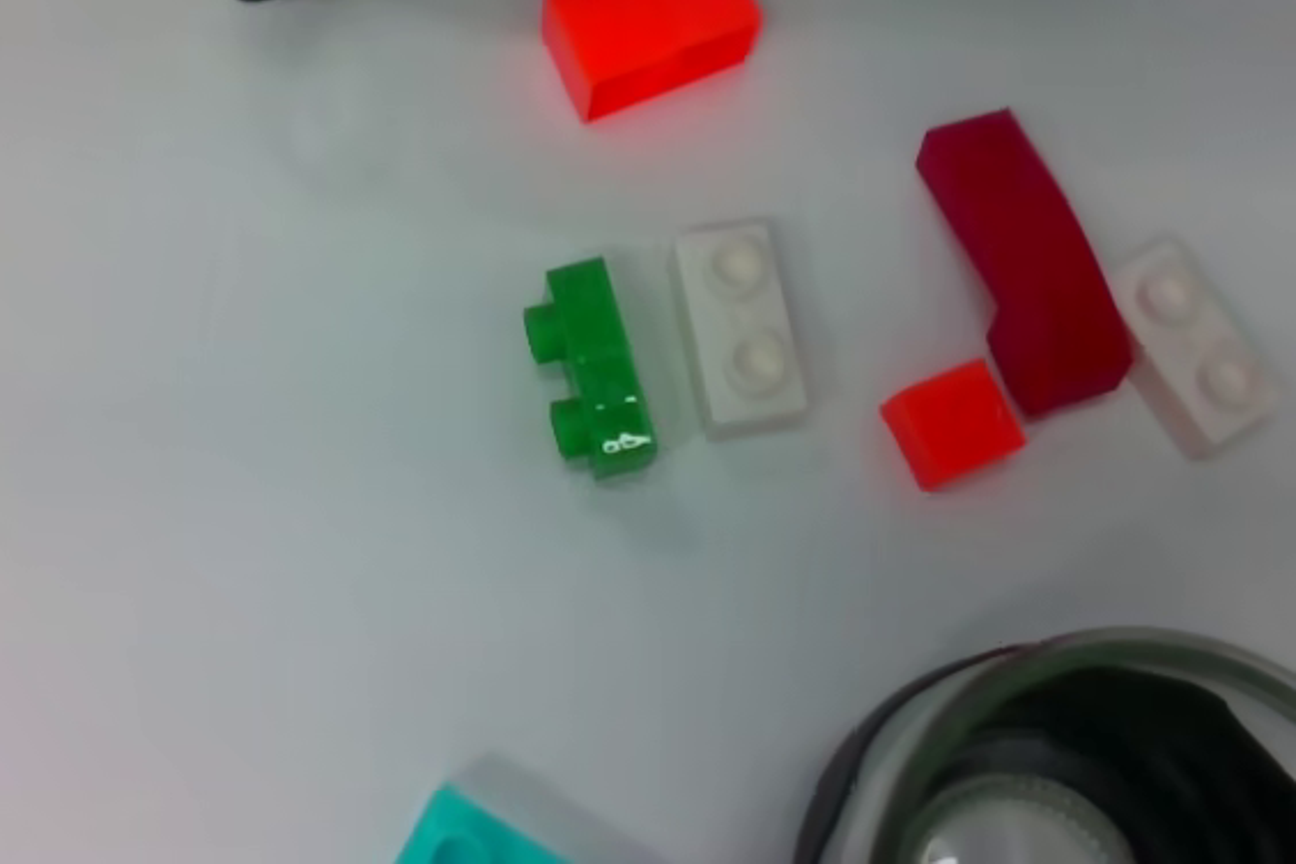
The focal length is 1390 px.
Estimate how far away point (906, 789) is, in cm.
16.7
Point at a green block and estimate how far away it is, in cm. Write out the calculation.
Pixel: (589, 364)
Edges: (557, 270), (615, 473)
Size in pixels = sqrt((615 - 557)**2 + (473 - 270)**2) = 211 px
True size ~ 3.3 cm
Distance = focal length * true size / size in pixels = 1390 * 3.3 / 211 = 21.7 cm
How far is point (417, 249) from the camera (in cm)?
23.0
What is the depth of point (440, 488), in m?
0.219
